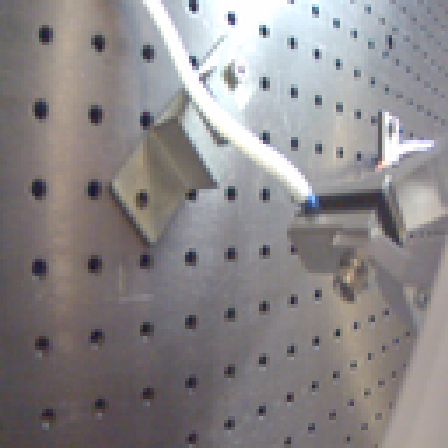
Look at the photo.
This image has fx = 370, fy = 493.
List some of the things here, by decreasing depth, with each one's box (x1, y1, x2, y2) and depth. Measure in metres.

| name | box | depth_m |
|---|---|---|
| metal bolt | [224, 60, 248, 88] | 0.183 |
| metal bracket | [112, 38, 242, 242] | 0.159 |

